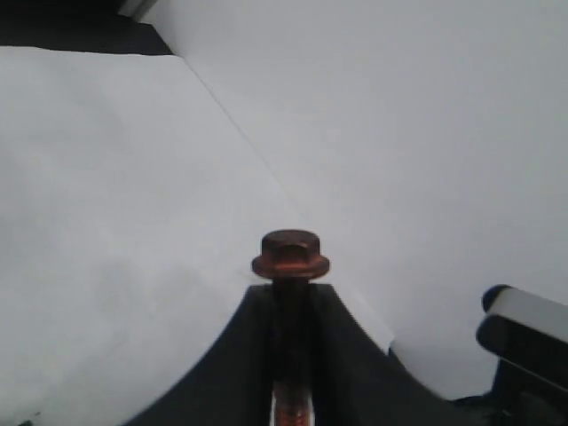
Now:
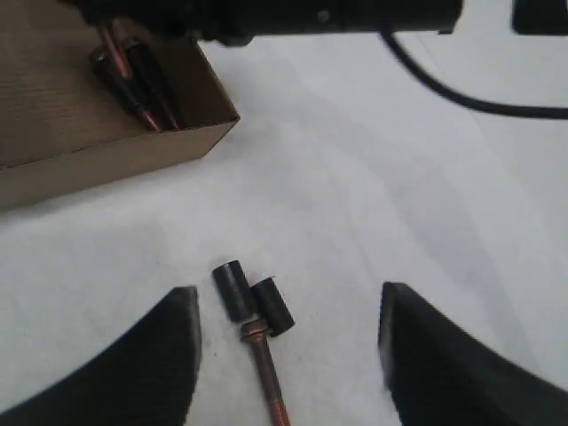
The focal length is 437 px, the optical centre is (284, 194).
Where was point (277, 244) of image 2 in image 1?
[49, 373]
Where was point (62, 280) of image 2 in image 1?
out of view
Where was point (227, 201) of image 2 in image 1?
out of view
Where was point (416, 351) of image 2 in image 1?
on the gripper
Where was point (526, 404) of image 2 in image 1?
on the gripper
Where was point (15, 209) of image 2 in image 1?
out of view
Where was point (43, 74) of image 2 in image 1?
out of view
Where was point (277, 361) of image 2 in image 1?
out of view
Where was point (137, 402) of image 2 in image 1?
on the gripper
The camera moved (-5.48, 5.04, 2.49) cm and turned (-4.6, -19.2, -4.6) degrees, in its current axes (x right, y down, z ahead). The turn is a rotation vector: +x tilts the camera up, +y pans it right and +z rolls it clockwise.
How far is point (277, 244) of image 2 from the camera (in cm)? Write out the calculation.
Same point in image 1: (49, 373)
Lens distortion: small
With the camera's turn undone = (49, 373) rotated by (4.6, 19.2, 4.6) degrees = (208, 305)
Disparity in x = 208 − 277 = -69 px
Pixels from centre = 208 − 284 = -76 px
Depth = (focal length × move right − pixels from centre × move ahead) ÷ disparity = (437 × (-5.48) − (-76) × 2.49) ÷ (-69) = (-2394.76 − (-189.24)) ÷ (-69) = -2205.52 ÷ (-69) = 32.0 cm
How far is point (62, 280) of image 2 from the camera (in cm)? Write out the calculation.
Same point in image 1: out of view, so can't triangulate
Depth by eye ≈ 22.6 cm
